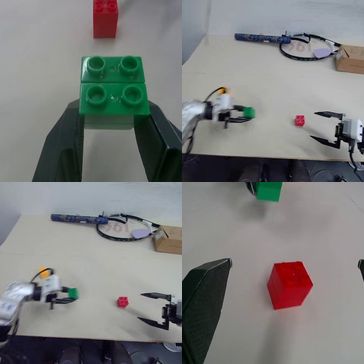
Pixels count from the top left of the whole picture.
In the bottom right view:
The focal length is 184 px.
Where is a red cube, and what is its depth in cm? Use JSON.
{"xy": [289, 284], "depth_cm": 16.5}
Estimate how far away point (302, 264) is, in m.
0.18
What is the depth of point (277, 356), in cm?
15.6
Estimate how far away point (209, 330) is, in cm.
7.2
